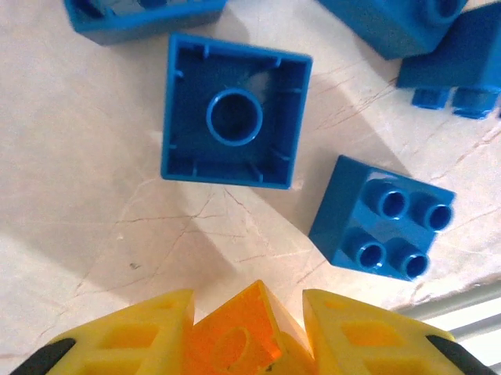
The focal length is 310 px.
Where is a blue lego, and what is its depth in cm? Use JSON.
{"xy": [380, 218], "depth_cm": 9.0}
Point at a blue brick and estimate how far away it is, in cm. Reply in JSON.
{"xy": [465, 62], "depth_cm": 7.4}
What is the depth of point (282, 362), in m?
0.069
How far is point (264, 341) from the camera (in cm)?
7.7
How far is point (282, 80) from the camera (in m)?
0.083
